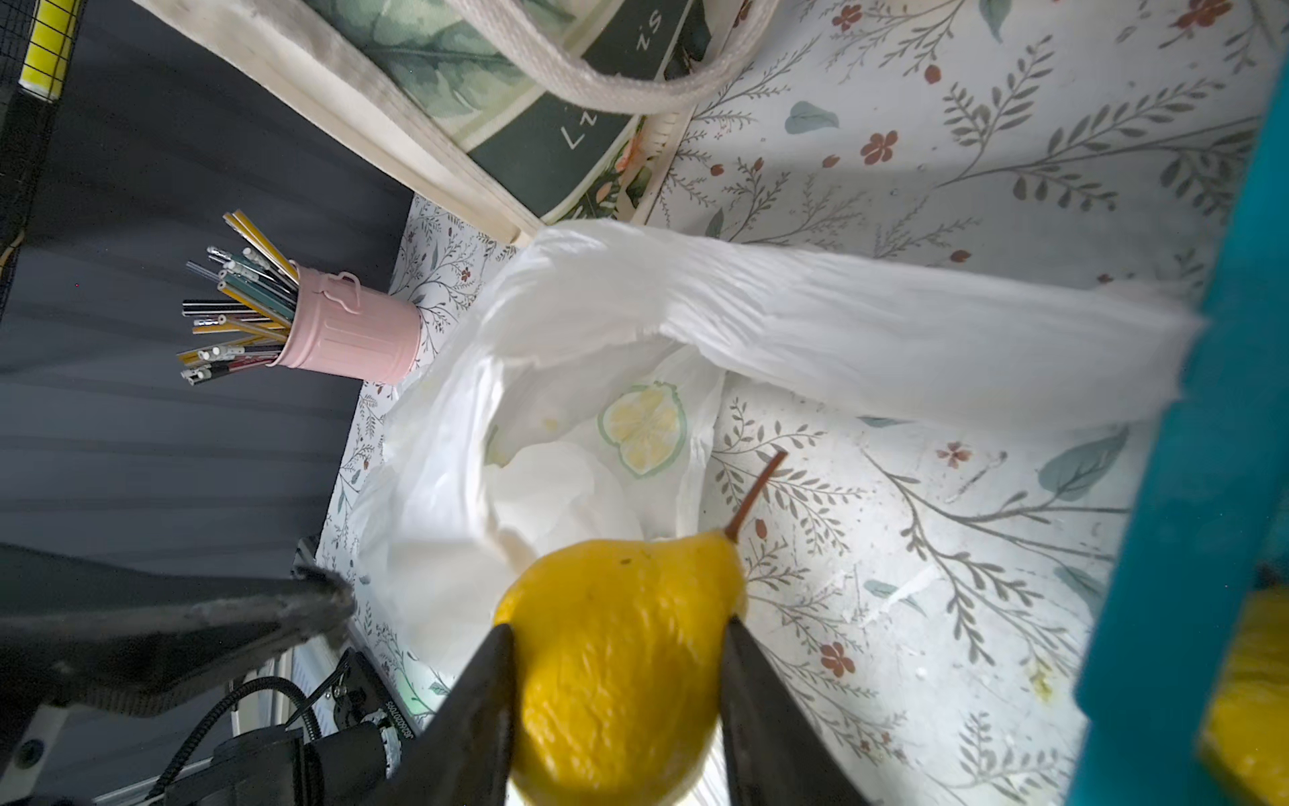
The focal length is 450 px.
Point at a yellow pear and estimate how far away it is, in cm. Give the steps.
Pixel: (622, 670)
Opposite edges: (506, 593), (721, 646)
Apparent size = sqrt((721 - 506)**2 + (646 - 593)**2) = 221 px
Actual size ~ 4.2 cm
Distance = focal length * actual size / apparent size = 450 * 4.2 / 221 = 8.6 cm
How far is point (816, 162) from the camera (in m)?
0.25
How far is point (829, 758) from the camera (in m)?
0.06
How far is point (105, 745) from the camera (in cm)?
49.6
